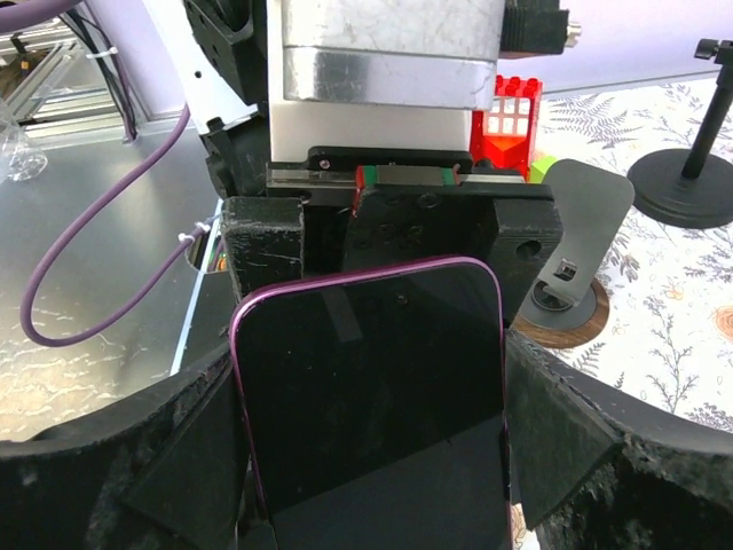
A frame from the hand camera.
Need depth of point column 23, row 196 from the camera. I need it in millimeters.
~672 mm.
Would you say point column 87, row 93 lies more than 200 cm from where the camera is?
Nope.
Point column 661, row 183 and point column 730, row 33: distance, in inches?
~15.2 in.
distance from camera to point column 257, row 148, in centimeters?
~43.5 cm.
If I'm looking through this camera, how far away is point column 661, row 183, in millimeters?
~487 mm.
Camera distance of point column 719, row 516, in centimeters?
~5.2 cm.
